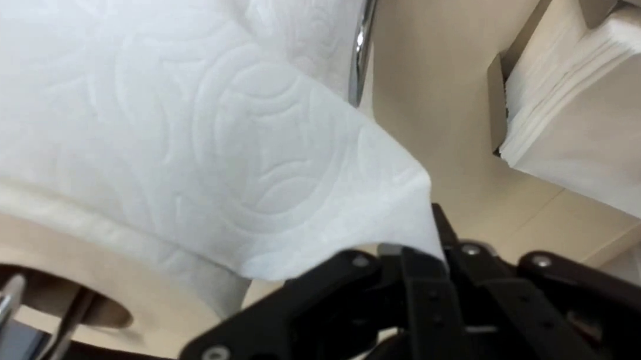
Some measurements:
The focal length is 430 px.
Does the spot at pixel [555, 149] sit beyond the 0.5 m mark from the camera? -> no
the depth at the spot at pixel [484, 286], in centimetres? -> Looks like 10.2 cm.
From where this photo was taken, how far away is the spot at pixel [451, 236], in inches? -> I'd say 5.5 in.
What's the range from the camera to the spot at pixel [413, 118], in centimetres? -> It's roughly 46.7 cm from the lens.
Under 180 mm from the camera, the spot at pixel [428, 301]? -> yes
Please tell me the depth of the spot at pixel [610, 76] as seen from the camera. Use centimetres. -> The depth is 24.1 cm.
